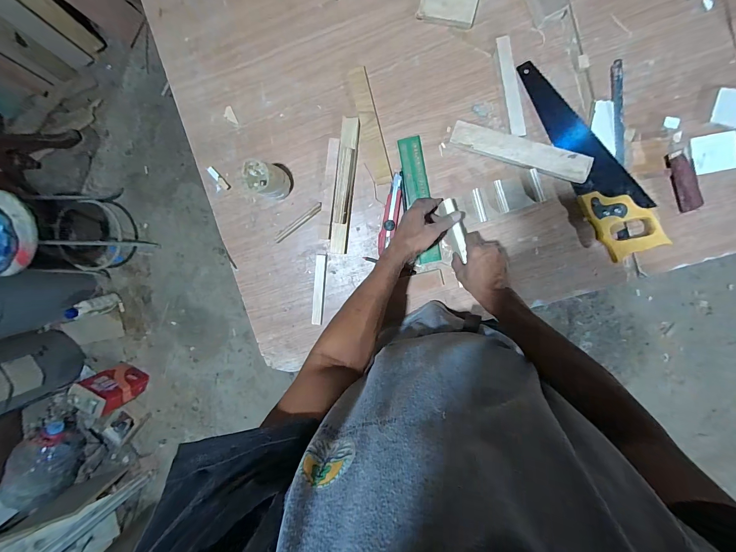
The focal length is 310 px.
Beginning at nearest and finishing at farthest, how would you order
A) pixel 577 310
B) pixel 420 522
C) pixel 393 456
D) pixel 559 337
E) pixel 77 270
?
pixel 420 522 < pixel 393 456 < pixel 559 337 < pixel 577 310 < pixel 77 270

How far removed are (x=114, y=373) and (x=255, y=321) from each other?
134.9 centimetres

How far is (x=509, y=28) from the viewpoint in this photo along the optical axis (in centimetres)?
59.5

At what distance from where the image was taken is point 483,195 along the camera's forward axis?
616 mm

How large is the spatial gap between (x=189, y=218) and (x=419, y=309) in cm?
130.4

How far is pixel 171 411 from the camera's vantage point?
166.2 centimetres

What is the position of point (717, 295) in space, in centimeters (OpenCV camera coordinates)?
(141.4, 7.9, 127.4)

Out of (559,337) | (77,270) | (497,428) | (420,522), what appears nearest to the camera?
(420,522)

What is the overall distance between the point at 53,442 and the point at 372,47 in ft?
7.319

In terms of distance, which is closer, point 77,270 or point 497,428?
point 497,428

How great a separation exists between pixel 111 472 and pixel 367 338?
2.200 metres

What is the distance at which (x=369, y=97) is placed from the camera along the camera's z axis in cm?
62.6

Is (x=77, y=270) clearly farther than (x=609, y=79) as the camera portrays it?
Yes

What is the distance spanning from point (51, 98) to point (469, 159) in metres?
1.935

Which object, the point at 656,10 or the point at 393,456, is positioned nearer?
the point at 393,456

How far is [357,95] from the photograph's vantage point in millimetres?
625

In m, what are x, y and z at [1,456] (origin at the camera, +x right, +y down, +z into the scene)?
(-2.047, 1.012, 1.757)

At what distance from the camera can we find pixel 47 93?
55.89 inches

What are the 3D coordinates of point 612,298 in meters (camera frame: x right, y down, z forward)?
(1.012, 0.095, 1.301)

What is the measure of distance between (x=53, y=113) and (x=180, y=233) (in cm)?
80.0

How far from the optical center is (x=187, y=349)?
158.0cm

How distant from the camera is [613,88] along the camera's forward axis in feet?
1.858

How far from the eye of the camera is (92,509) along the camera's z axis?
5.301ft
